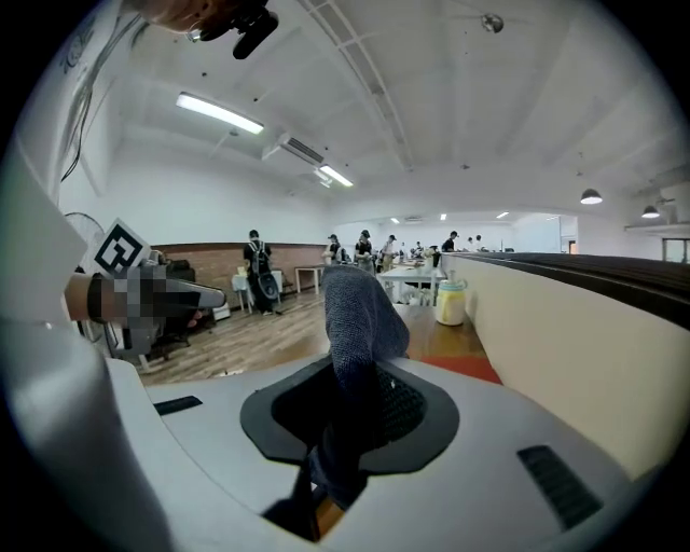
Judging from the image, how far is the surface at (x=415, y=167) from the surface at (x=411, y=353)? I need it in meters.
approx. 4.91 meters
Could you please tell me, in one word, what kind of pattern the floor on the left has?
Woodgrain
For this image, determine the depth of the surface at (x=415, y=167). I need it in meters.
approx. 3.86 meters
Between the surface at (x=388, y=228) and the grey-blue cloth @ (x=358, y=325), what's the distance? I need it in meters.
approx. 5.73 meters
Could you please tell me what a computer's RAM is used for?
Short-term working memory
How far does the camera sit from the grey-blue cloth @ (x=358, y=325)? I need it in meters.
approx. 0.10 meters
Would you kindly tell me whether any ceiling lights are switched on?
Yes, some of the ceiling lights are on.
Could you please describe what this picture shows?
A fisheye view from a gripper shows a grey-blue cloth held upright in front of the camera, in a large white room with several people and tables in the background.
